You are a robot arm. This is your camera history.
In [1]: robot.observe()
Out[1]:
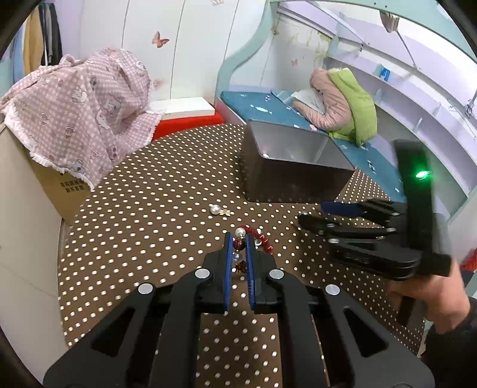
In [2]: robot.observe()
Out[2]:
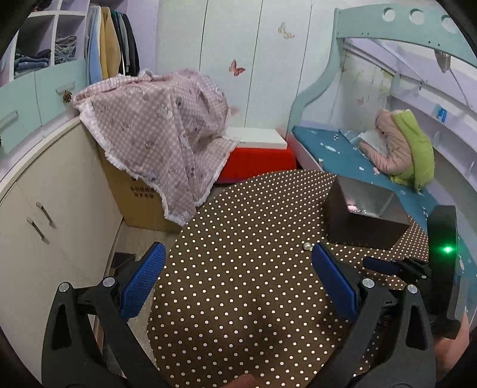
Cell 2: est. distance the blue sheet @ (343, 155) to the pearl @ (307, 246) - 118 centimetres
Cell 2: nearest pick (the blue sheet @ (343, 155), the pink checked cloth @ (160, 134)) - The pink checked cloth
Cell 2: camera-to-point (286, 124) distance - 148 centimetres
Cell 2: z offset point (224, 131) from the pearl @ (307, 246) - 100 centimetres
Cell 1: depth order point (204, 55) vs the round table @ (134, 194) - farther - Point (204, 55)
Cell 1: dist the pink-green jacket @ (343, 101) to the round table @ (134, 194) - 137 centimetres
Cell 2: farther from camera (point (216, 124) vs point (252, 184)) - Point (216, 124)
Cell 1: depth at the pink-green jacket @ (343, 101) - 103 centimetres
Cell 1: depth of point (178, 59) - 102 centimetres
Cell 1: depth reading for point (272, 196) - 22 centimetres
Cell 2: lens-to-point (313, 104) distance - 135 centimetres
